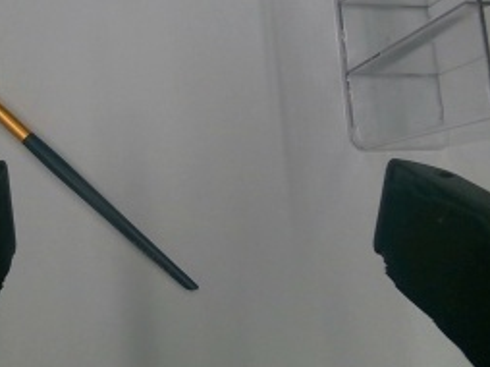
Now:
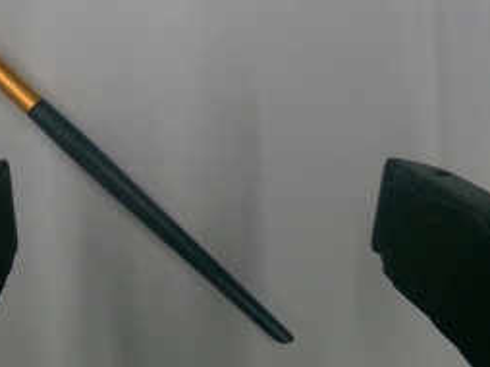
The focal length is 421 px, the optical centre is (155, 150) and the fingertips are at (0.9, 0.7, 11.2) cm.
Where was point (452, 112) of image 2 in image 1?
[291, 141]
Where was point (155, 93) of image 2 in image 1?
[107, 129]
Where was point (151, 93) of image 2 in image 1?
[104, 129]
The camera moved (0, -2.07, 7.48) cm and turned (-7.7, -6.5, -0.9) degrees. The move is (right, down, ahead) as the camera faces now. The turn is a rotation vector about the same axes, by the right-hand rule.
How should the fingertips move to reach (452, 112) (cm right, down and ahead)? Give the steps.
Same point in image 1: (291, 141)
Lens distortion: small
Without the rotation = (291, 141) rotated by (7.7, 6.5, 0.9) degrees = (349, 85)
Disparity in x = 349 - 452 = -103 px
Pixels from centre = 349 - 155 = 194 px
Depth = (focal length × move right - pixels from centre × move ahead) / disparity = (421 × 0 - 194 × 7.48) / (-103) = (0 - 1451.12) / (-103) = -1451.12 / (-103) = 14.1 cm
Right of the camera ≈ 10.1 cm
Down from the camera ≈ -1.3 cm
Offset = (right, down, depth) - fingertips = (10.1, -1.3, 14.1) - (0.9, 0.7, 11.2) = (9.2, -2.0, 2.9) cm
Would the fingertips close on that exact spot? no
